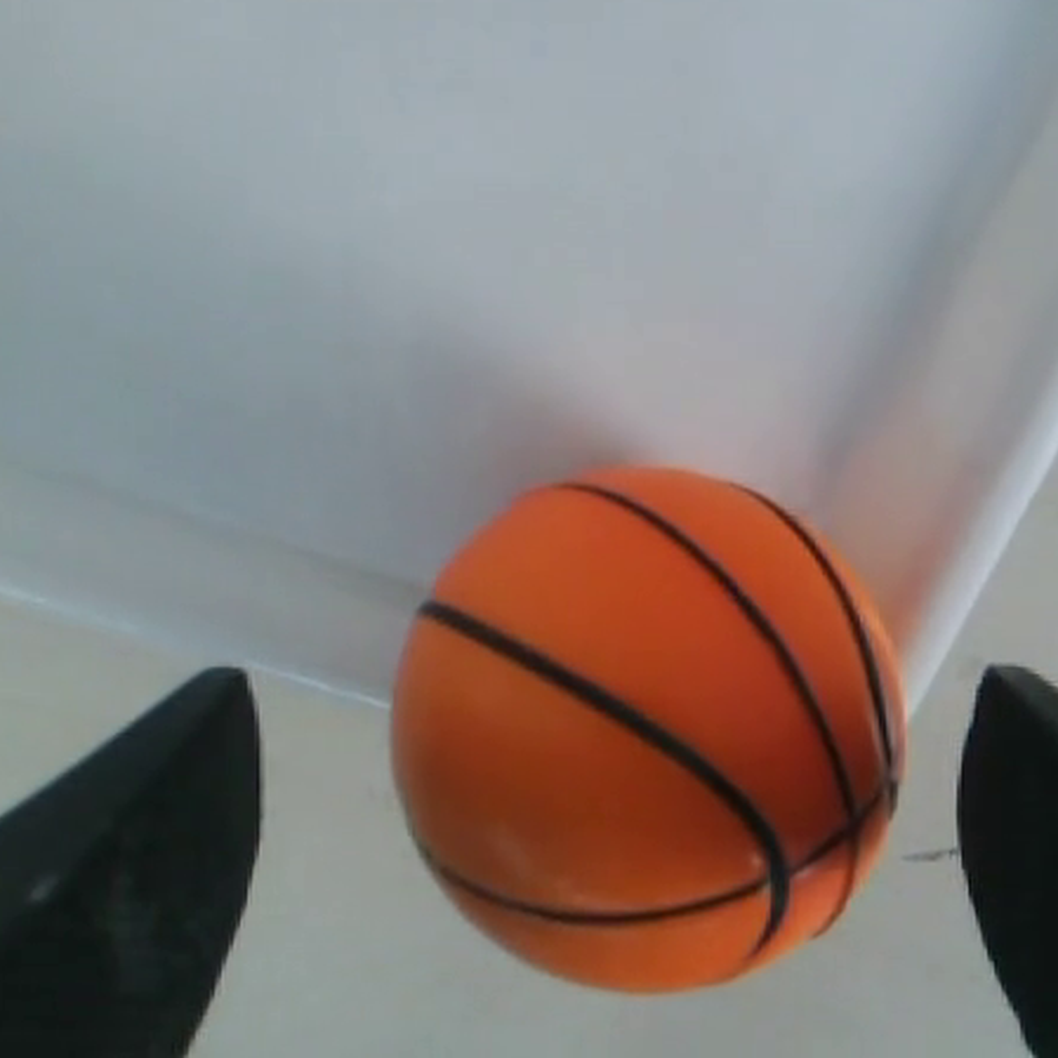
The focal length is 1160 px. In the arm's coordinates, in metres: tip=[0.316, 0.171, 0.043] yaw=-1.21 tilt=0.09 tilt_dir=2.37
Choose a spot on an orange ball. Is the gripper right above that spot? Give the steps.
Orange ball: pixel (649, 722)
Going straight down, the gripper lands at: (615, 751)
Error right in the picture ≈ 0.003 m
Error up in the picture ≈ 0.007 m
Picture right, in the arm's axes = (cos(yaw), sin(yaw)) = (cos(-1.21), sin(-1.21)) = (0.353, -0.936)
Picture up, in the arm's axes = (-sin(yaw), cos(yaw)) = (0.936, 0.353)
Move = error right × picture right + error up × picture up = 0.003 × (0.353, -0.936) + 0.007 × (0.936, 0.353) = (0.008, 0.000) m
Target = tip + move = (0.316, 0.171) + (0.008, 0.000) = (0.324, 0.171) m
Distance to move = √(0.008² + 0.000²) = 0.008 m
Lined up (within 0.02 m)? 0.008 < 0.02, so yes
